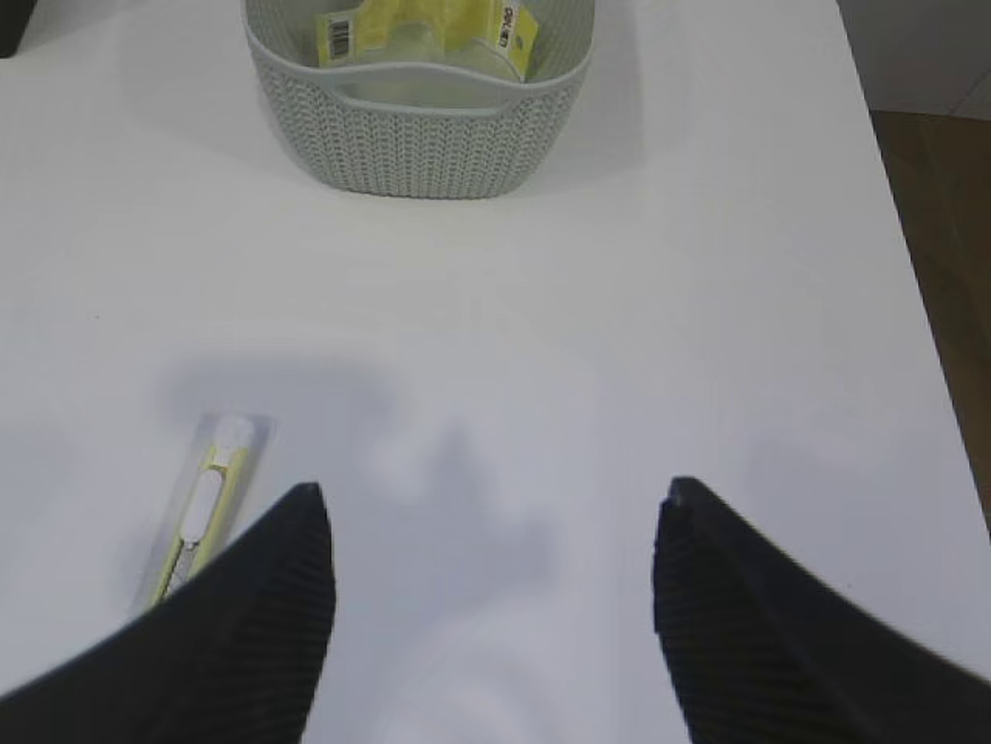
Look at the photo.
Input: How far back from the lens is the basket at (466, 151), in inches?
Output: approximately 13.5 in
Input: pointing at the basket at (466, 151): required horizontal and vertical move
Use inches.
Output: left by 0.2 in, up by 0.4 in
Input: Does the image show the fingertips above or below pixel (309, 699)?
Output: above
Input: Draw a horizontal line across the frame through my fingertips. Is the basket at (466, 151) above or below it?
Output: above
